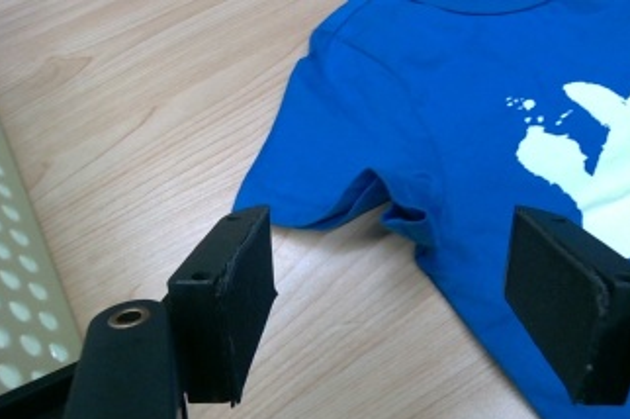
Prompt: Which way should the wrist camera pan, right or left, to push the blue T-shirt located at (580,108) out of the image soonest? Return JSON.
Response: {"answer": "left"}

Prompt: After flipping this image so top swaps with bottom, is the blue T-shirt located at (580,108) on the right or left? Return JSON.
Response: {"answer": "right"}

